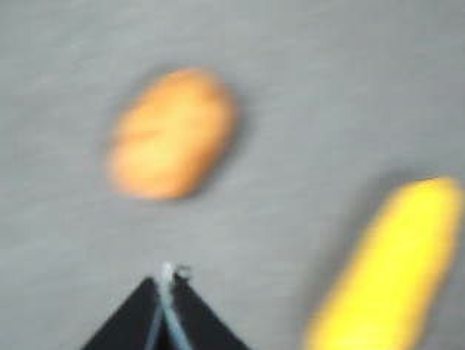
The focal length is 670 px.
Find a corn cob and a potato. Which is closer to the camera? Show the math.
Corn cob: pixel (390, 278), depth ≈ 37.1 cm
Potato: pixel (175, 131), depth ≈ 41.0 cm
Comparison: 37.1 < 41.0
Closer to the camera: corn cob
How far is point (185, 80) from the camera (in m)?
0.431
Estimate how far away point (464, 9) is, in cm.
49.4
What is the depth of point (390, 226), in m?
0.393
